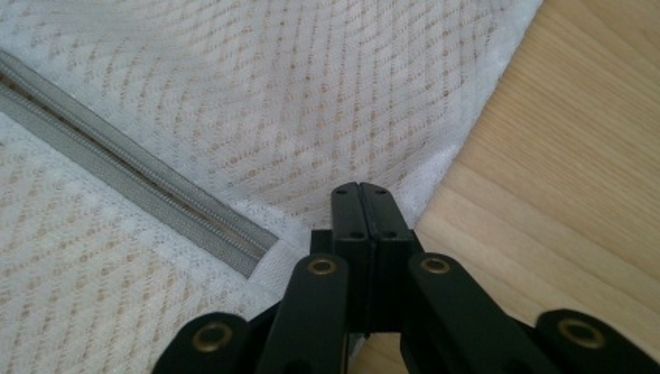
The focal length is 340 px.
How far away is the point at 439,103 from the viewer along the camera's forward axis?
0.154m

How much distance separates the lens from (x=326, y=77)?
0.146 meters

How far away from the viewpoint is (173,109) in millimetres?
126

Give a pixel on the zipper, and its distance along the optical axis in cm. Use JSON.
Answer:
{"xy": [156, 194], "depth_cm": 11.9}

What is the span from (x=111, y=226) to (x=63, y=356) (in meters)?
0.041

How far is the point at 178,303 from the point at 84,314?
2.7 centimetres

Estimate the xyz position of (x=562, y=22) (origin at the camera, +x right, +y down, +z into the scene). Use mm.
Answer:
(126, -88, 181)

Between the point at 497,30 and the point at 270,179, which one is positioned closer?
the point at 270,179

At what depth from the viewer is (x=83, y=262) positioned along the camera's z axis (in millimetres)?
107

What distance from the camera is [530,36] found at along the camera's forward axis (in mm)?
176

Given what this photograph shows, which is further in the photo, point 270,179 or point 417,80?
point 417,80

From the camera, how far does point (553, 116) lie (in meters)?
0.167

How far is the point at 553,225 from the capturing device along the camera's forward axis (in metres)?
0.153

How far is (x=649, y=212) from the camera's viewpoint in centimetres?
15.9

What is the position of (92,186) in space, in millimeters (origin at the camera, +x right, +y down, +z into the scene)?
(-82, 0, 117)

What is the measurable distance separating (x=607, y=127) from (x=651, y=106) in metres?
0.029

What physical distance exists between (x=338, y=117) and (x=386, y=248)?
0.273 feet

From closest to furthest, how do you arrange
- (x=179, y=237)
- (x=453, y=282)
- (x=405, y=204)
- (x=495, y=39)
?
(x=453, y=282), (x=179, y=237), (x=405, y=204), (x=495, y=39)
